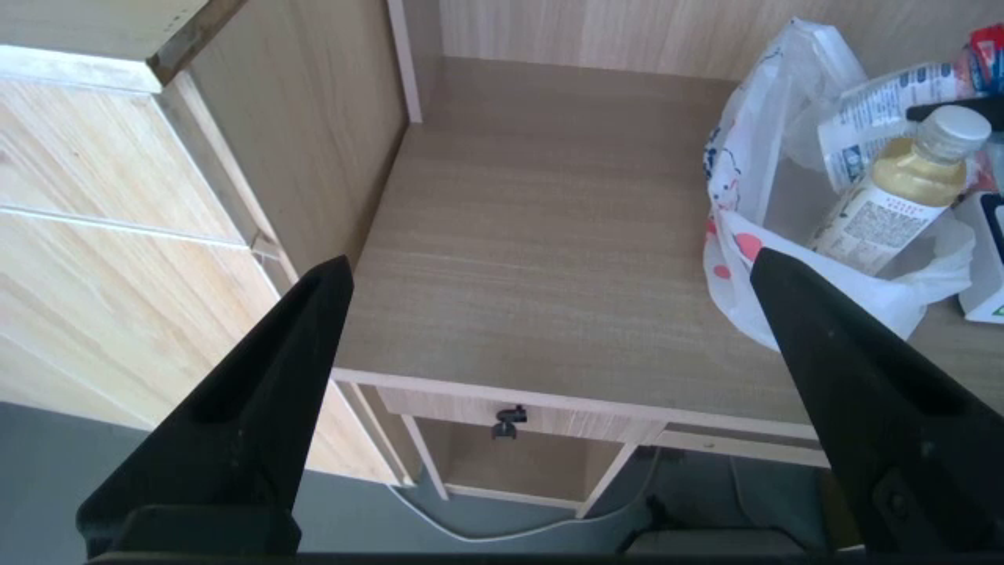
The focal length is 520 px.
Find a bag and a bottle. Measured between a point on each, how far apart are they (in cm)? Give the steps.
Bag: at (772, 196), depth: about 54.8 cm
Bottle: at (912, 185), depth: about 39.0 cm
Gap in the image plane: about 3.1 cm
Depth gap = 54.8 - 39.0 = 15.8 cm
Distance = sqrt(gap in the image plane^2 + depth gap^2) = sqrt(3.1^2 + 15.8^2) = 16.1 cm
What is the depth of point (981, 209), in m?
0.466
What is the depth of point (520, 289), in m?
0.484
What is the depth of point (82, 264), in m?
0.443
